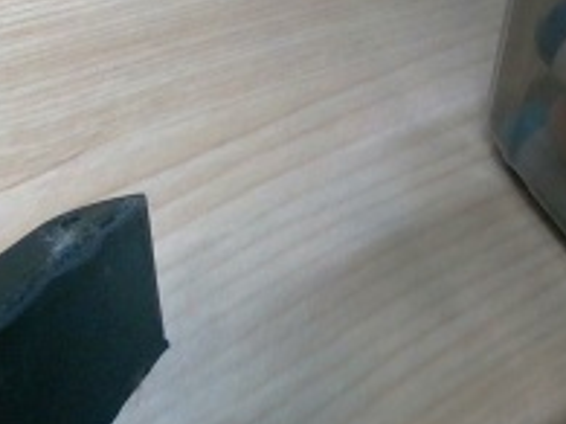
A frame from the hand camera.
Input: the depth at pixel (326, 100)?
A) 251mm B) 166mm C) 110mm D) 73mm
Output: B
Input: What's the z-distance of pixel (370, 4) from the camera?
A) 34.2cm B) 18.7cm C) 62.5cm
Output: B
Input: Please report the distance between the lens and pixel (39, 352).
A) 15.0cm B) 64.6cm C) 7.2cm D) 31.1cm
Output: C
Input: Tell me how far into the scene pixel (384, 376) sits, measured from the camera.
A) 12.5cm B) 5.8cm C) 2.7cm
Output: A
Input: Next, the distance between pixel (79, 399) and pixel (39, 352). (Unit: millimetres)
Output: 10mm
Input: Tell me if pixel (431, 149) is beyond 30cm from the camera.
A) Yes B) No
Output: B
